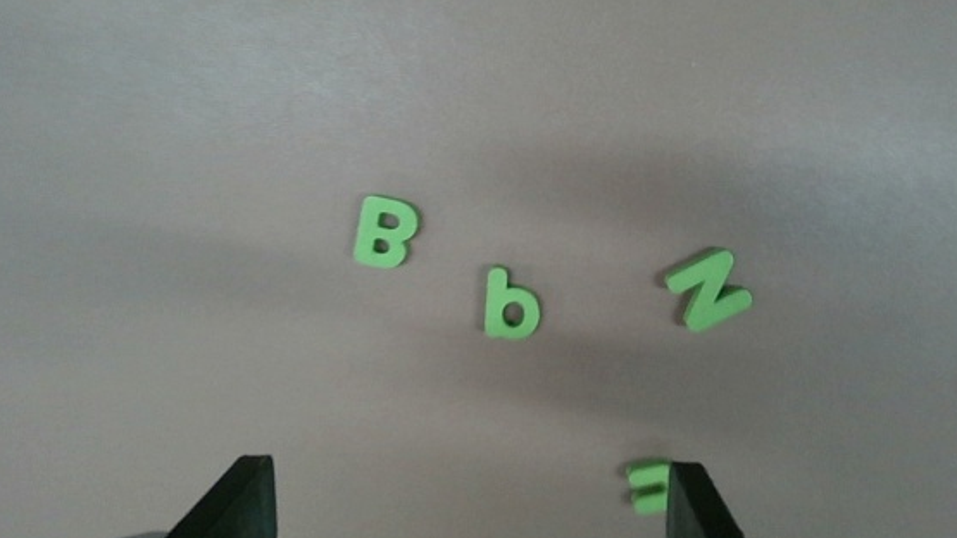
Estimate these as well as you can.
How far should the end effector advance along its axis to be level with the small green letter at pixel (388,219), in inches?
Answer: Counting only the direction the gripper points, the small green letter at pixel (388,219) is ahead of the jaw tips by 5.7 in.
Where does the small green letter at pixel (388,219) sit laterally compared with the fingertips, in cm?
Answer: The arm's lateral step to align the jaws with the small green letter at pixel (388,219) is 4.7 cm left.
